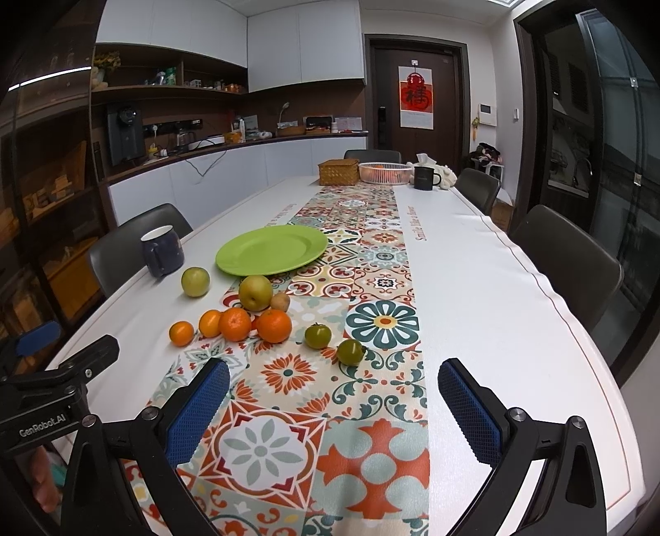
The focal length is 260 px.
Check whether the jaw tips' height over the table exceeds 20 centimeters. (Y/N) N
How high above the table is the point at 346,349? approximately 2.1 centimeters
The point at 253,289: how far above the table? approximately 3.8 centimeters
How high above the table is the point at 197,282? approximately 3.1 centimeters
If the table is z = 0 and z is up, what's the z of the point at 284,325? approximately 2.5 centimeters
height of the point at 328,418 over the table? approximately 0.0 centimeters
